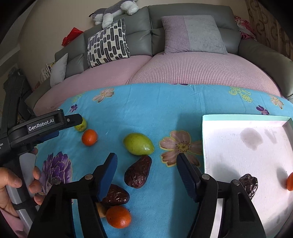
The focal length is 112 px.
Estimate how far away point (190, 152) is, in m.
0.171
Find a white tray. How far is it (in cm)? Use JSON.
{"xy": [238, 124], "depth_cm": 16.2}
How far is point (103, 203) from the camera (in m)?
0.125
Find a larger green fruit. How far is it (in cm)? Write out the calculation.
Pixel: (138, 144)
Edge pixels: (123, 144), (153, 144)
Size in pixels = 153 - 123 = 30 px
Physical size ≈ 4.9 cm
Depth = focal length * physical size / size in pixels = 112 * 4.9 / 30 = 18.3 cm
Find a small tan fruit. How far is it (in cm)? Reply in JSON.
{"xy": [101, 209], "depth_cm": 11.9}
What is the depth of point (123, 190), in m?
0.137
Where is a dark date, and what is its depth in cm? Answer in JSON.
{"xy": [138, 172], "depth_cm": 14.1}
